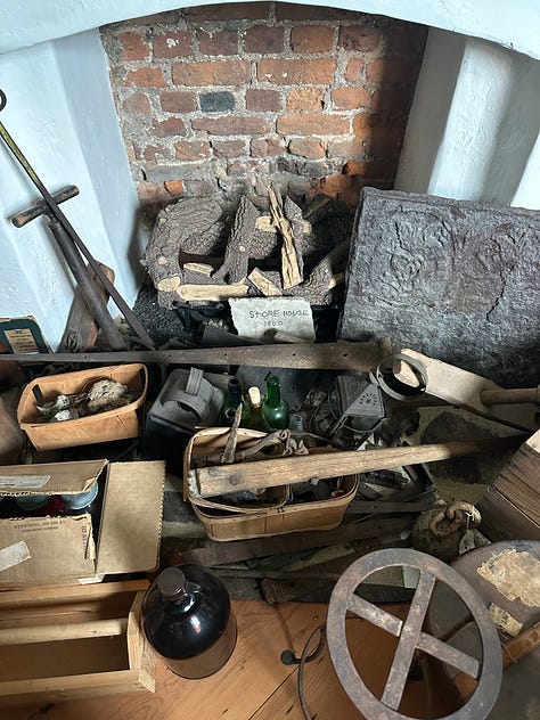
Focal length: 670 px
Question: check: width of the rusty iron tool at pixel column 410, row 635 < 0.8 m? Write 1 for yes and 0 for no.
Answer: 1

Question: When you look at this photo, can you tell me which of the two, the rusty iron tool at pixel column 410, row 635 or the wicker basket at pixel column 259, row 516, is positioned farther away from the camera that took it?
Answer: The wicker basket.

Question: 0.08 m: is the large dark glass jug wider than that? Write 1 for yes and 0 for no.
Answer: 1

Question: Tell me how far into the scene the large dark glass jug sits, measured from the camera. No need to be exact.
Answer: About 1.4 m.

